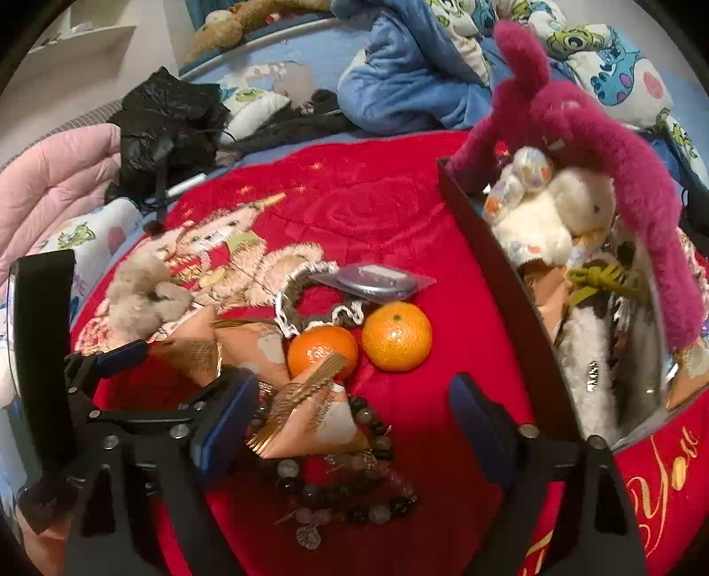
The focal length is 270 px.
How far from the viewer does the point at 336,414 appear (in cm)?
11.2

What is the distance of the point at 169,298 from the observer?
0.215 m

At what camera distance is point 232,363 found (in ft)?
0.482

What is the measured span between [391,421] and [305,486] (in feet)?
0.176

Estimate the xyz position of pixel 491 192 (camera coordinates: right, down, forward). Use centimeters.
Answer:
(9.2, -7.2, 15.6)

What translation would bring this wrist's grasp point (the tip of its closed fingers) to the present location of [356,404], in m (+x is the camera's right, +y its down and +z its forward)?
(0.001, 0.016, 0.001)

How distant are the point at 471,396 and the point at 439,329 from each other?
7.9 cm

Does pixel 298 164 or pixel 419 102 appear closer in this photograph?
pixel 298 164

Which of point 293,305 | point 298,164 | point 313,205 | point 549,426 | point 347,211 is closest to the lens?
point 549,426

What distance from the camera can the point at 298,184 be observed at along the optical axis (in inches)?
15.75

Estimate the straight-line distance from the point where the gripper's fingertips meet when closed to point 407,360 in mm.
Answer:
28

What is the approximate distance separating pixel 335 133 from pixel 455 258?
0.700 m

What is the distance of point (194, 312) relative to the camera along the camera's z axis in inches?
8.58

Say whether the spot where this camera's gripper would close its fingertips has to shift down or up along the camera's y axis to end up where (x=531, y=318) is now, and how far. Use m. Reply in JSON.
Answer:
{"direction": "up", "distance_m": 0.028}

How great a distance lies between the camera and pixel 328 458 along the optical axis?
0.380 feet

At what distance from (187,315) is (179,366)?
9.3 centimetres

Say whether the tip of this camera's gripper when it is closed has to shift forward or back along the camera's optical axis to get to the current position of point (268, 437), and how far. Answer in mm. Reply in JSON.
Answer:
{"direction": "back", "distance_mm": 35}

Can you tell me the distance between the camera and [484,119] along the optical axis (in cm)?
15.8

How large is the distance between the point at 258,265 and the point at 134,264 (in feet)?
0.427

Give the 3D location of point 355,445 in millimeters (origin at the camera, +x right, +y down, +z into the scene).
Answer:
(1, 67, 114)

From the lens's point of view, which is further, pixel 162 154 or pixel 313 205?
pixel 162 154

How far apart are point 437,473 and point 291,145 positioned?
33.31 inches

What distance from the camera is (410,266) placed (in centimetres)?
21.3

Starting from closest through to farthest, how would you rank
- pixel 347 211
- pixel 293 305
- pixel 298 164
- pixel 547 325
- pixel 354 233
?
pixel 547 325
pixel 293 305
pixel 354 233
pixel 347 211
pixel 298 164

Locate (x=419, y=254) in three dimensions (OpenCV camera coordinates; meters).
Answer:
(0.055, -0.038, 0.221)

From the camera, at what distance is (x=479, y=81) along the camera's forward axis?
0.475 metres

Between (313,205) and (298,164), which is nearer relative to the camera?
(313,205)
